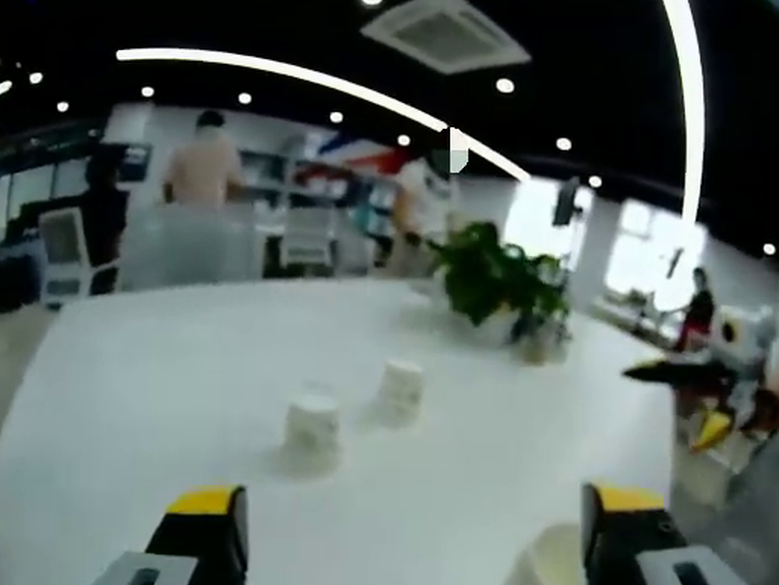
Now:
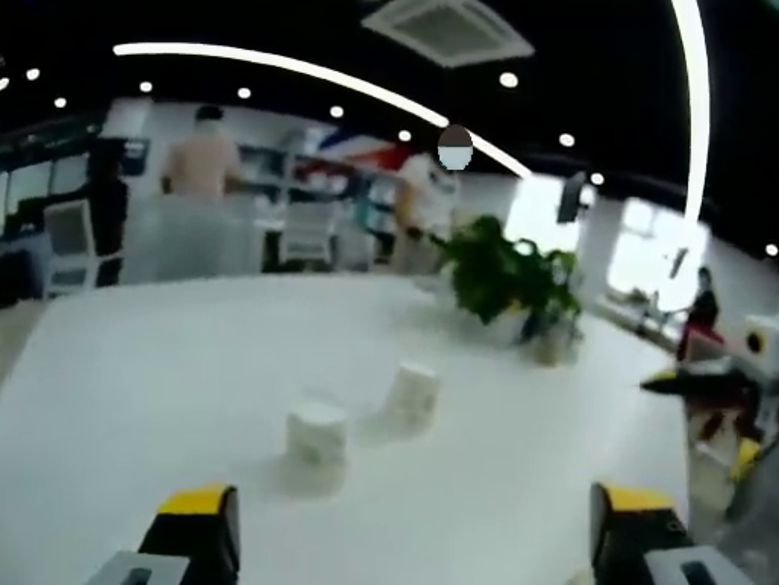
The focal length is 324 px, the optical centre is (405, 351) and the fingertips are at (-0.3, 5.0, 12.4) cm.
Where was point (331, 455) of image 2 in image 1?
[326, 442]
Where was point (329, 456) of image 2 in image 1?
[324, 443]
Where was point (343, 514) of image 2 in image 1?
[337, 500]
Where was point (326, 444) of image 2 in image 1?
[322, 432]
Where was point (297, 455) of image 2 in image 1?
[295, 441]
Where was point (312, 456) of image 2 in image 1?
[309, 442]
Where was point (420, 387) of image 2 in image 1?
[408, 381]
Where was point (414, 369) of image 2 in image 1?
[402, 365]
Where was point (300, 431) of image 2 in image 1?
[299, 421]
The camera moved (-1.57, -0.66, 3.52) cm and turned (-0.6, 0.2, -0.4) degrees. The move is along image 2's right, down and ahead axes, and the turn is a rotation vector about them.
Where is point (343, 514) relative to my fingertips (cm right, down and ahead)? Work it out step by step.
In image 1: (337, 500)
Lens distortion: too large to triangulate
Estimated depth: about 26.6 cm
Right of the camera: about -5.7 cm
Down from the camera: about 15.0 cm
From the fingertips = (right, down, depth) - fingertips = (-5.7, 15.0, 26.6) - (-0.3, 5.0, 12.4) = (-5.4, 10.0, 14.2) cm
Between the fingers? no
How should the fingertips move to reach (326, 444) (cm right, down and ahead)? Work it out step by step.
In image 1: (322, 432)
Lens distortion: too large to triangulate
Estimated depth: about 26.2 cm
Right of the camera: about -6.7 cm
Down from the camera: about 8.0 cm
From the fingertips = (right, down, depth) - fingertips = (-6.7, 8.0, 26.2) - (-0.3, 5.0, 12.4) = (-6.4, 3.0, 13.8) cm
Between the fingers? no
